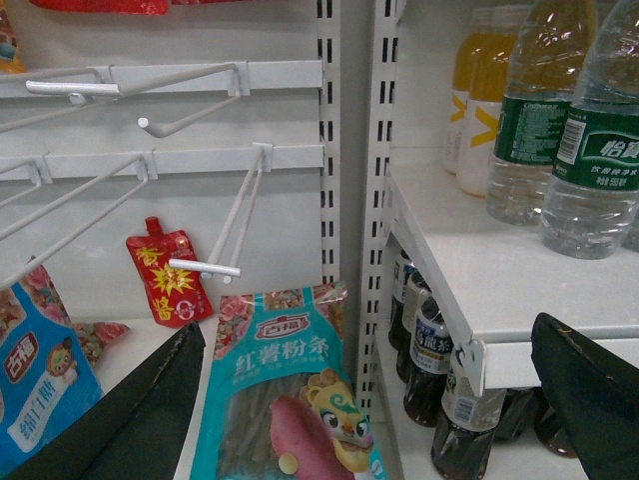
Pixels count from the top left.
[request] From the TCP, which is closer: the green wrap label @ 597,154 or the teal snack bag @ 283,417? Tell me briefly.
[reply] Looks like the green wrap label.
